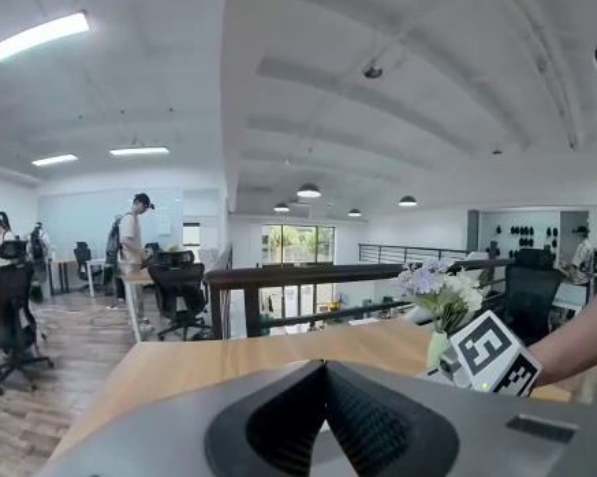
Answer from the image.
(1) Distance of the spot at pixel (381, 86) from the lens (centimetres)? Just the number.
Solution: 307.7
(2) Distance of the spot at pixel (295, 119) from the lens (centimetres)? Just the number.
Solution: 420.4
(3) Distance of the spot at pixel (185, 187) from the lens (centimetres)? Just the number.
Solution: 475.9
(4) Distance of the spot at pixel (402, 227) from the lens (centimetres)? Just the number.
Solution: 689.9
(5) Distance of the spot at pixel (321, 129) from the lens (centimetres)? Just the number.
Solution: 453.4
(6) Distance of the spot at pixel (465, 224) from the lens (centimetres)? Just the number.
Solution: 533.7
